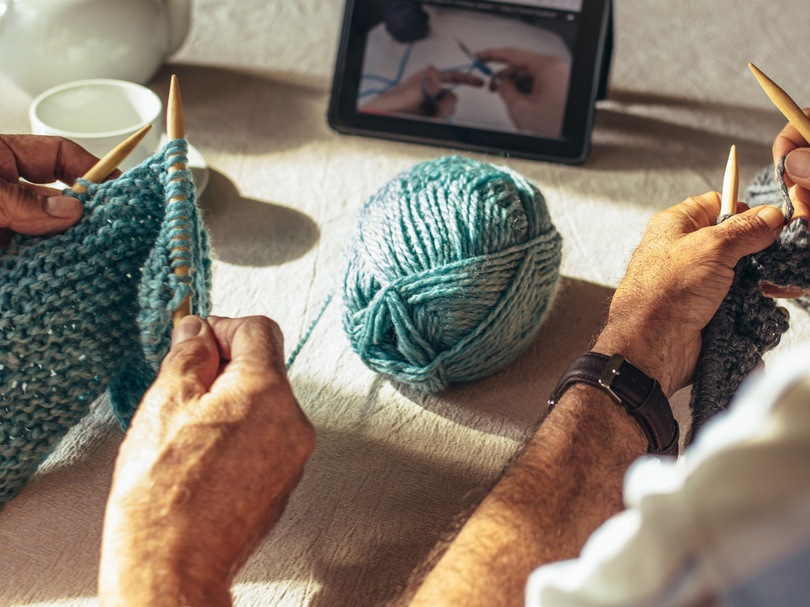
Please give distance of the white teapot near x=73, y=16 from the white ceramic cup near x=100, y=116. 10.2 centimetres
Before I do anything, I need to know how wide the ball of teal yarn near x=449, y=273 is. 12.1 centimetres
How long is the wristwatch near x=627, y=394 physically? 6.6 centimetres
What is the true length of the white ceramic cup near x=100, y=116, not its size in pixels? 9.2 centimetres
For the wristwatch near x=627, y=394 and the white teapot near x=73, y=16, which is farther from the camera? The white teapot
